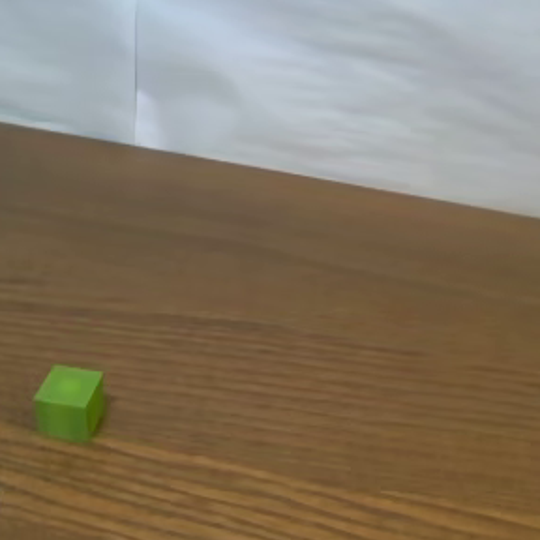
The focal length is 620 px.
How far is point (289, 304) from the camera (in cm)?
44.2
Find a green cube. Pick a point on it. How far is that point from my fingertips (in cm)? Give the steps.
Where the fingertips would meet: at (289, 484), depth ≈ 9.9 cm
Green cube: at (68, 402), depth ≈ 30.4 cm
Forward = object depth − fingertip depth = 30.4 − 9.9 = 20.5 cm
Right of the fingertips ≈ -10.9 cm
Down from the fingertips ≈ 2.2 cm
Distance = √(forward² + right² + down²) = √(20.5² + (-10.9)² + 2.2²) = 23.3 cm
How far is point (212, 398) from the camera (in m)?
0.35
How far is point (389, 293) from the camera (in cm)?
47.5
